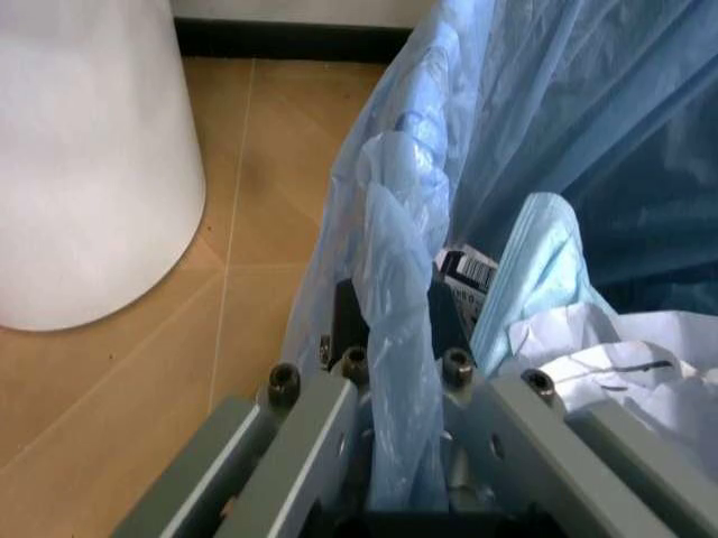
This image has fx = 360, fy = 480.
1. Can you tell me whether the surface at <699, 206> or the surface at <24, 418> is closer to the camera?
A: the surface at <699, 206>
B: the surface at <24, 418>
A
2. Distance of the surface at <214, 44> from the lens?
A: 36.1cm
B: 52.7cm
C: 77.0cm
C
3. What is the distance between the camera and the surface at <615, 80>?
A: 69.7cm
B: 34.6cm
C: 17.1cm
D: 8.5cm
C
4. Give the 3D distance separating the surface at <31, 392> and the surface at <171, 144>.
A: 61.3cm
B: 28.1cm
B
